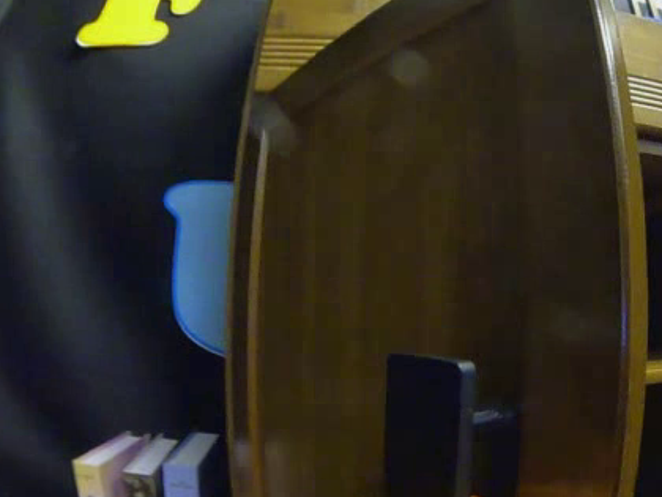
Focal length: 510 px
The range from the camera to point column 41, row 232 is 73 cm.
A string stretched from point column 448, row 261 to point column 268, row 3 would measure 34 cm.
The estimated depth of point column 268, row 3 from the camera is 39 cm.
The scene depth at point column 286, row 67 is 37 cm.
